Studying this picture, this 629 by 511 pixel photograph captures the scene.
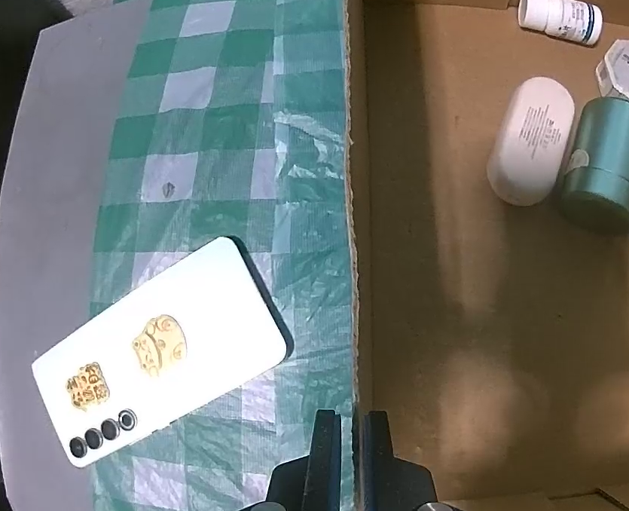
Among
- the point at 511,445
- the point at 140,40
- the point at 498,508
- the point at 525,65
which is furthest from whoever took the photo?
the point at 140,40

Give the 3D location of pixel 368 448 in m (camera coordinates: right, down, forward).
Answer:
(0.013, 0.046, 0.102)

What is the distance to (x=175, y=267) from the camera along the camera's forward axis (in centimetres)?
25.1

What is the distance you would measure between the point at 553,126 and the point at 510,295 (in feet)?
0.303

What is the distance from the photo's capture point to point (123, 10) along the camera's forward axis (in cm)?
30.0

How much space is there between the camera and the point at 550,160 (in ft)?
0.676

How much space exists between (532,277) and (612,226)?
0.053m

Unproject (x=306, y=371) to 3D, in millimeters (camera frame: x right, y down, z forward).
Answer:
(-5, 60, 234)

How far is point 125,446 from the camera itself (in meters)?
0.237

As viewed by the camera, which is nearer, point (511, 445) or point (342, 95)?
point (511, 445)

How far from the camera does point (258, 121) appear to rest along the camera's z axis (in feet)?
0.863

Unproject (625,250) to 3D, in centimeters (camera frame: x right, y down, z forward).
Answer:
(17.4, -0.7, 21.7)

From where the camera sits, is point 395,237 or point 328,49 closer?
point 395,237

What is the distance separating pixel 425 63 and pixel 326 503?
246mm

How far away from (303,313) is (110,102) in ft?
0.648

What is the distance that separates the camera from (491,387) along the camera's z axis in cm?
21.7

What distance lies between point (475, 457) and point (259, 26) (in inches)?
11.40

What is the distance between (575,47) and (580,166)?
0.110 meters

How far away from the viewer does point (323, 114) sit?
258 mm

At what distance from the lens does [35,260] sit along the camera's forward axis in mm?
272

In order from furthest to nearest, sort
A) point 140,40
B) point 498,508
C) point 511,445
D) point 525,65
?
point 140,40 → point 525,65 → point 511,445 → point 498,508

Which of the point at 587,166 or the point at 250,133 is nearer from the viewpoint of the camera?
the point at 587,166

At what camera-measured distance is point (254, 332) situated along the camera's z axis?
238 millimetres
